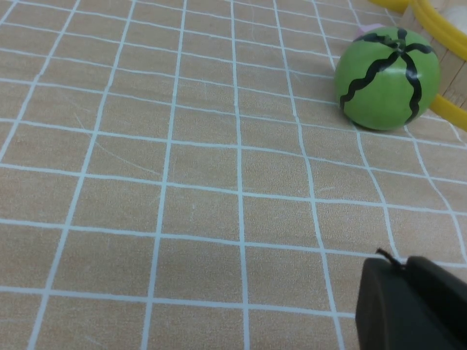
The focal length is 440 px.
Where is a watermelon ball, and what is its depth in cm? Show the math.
Pixel: (387, 72)
Opposite edges: (360, 36), (412, 120)
Apparent span = sqrt((412 - 360)**2 + (120 - 36)**2) = 99 px
Real span ~ 7.2 cm
Depth = focal length * real span / apparent span = 440 * 7.2 / 99 = 32.0 cm
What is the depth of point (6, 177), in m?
0.249
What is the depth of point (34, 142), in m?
0.272
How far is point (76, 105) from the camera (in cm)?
30.3
